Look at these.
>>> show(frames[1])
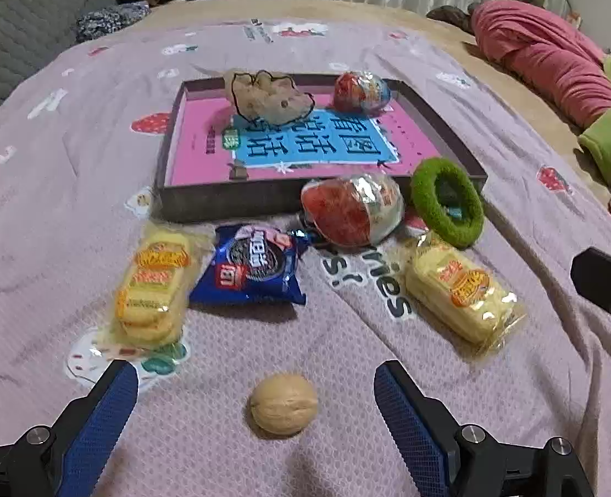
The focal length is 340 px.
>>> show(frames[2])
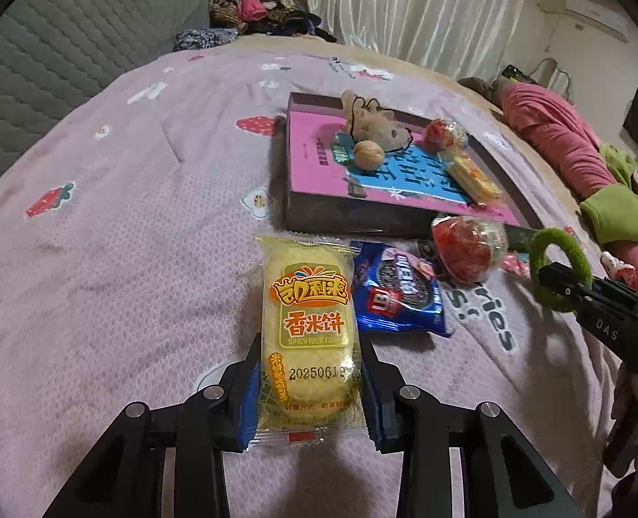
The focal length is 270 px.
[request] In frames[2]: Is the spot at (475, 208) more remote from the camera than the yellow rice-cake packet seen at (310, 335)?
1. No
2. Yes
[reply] 2
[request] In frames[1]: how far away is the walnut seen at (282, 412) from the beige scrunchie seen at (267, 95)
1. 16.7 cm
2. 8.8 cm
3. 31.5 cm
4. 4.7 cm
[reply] 3
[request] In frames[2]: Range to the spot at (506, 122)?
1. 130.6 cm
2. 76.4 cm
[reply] 2
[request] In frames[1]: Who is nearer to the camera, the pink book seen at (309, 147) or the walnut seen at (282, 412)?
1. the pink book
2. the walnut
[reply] 2
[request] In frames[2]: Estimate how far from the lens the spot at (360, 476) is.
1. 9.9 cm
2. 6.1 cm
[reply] 1
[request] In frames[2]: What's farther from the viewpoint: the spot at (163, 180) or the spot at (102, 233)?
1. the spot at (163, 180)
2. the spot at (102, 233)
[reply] 1
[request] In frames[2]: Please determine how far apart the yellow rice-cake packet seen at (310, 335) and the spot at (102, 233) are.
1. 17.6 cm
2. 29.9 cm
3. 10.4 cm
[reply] 1
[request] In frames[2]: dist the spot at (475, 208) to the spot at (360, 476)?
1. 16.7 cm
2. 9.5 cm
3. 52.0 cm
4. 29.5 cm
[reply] 4
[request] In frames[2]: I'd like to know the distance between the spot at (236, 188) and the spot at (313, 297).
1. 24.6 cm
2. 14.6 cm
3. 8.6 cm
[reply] 2
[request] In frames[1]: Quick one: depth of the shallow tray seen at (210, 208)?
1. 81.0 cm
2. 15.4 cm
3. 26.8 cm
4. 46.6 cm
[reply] 3
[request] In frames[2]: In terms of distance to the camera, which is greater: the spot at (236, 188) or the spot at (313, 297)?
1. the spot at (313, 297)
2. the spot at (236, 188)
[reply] 2
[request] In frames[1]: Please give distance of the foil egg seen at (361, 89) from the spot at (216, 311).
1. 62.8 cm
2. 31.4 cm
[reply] 2
